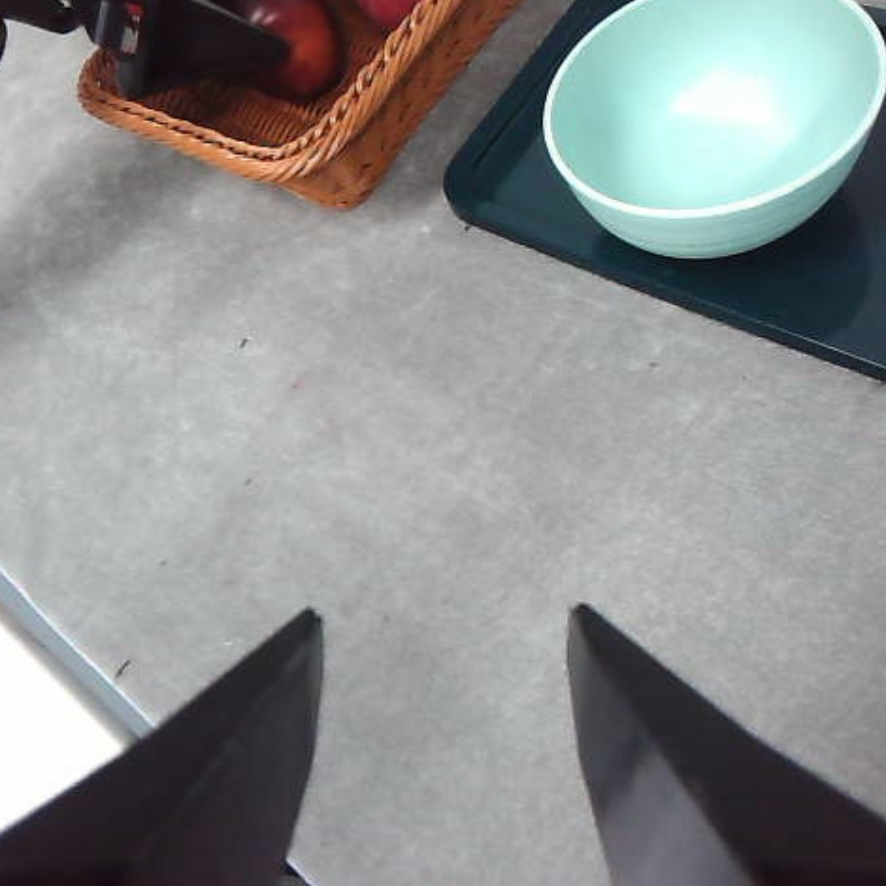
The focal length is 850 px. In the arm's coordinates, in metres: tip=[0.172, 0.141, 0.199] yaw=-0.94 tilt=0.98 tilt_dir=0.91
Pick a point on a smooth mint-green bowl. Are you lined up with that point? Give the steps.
Smooth mint-green bowl: pixel (713, 112)
Where the gripper would land, going straight down: (652, 809)
Offset right in the picture ≈ 0.062 m
Offset up in the picture ≈ 0.270 m
Picture right, in the arm's axes = (cos(yaw), sin(yaw)) = (cos(-0.94), sin(-0.94)) = (0.590, -0.808)
Picture up, in the arm's axes = (-sin(yaw), cos(yaw)) = (0.808, 0.590)
Move = offset right · picture right + offset up · picture up = 0.062 · (0.590, -0.808) + 0.270 · (0.808, 0.590) = (0.255, 0.109) m
Goal = tip + move = (0.172, 0.141) + (0.255, 0.109) = (0.427, 0.250) m
Length of the move = √(0.255² + 0.109²) = 0.277 m
Lined up (within 0.02 m)? 0.277 ≥ 0.02, so no
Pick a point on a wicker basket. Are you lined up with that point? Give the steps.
Wicker basket: pixel (327, 149)
Where the gripper would land, going straight down: (652, 809)
Offset right in the picture ≈ -0.096 m
Offset up in the picture ≈ 0.258 m
Picture right, in the arm's axes = (cos(yaw), sin(yaw)) = (cos(-0.94), sin(-0.94)) = (0.590, -0.808)
Picture up, in the arm's axes = (-sin(yaw), cos(yaw)) = (0.808, 0.590)
Move = offset right · picture right + offset up · picture up = -0.096 · (0.590, -0.808) + 0.258 · (0.808, 0.590) = (0.152, 0.230) m
Goal = tip + move = (0.172, 0.141) + (0.152, 0.230) = (0.324, 0.371) m
Length of the move = √(0.152² + 0.230²) = 0.276 m
Lined up (within 0.02 m)? 0.276 ≥ 0.02, so no
